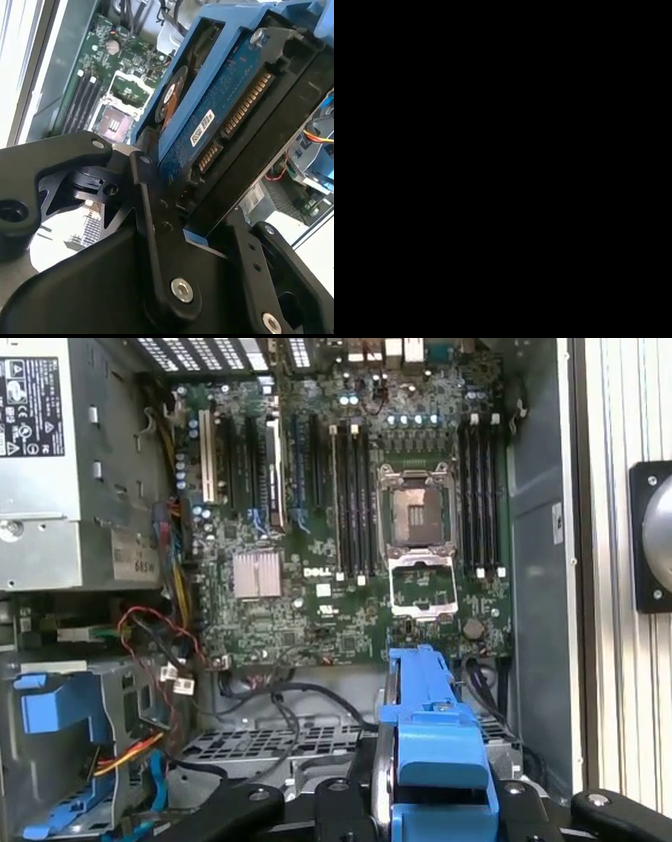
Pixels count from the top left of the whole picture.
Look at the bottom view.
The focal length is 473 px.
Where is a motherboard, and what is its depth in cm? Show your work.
Location: (359, 500)
Edges: (190, 518), (507, 502)
Size in the image = sqrt((507 - 190)**2 + (518 - 502)**2) = 317 px
Physical size ~ 31.1 cm
Distance = focal length * physical size / size in the image = 473 * 31.1 / 317 = 46.4 cm
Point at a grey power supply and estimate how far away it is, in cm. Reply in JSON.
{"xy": [46, 453], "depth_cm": 30.6}
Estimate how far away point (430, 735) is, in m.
0.11
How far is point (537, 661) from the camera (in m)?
0.41
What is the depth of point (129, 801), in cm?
34.2
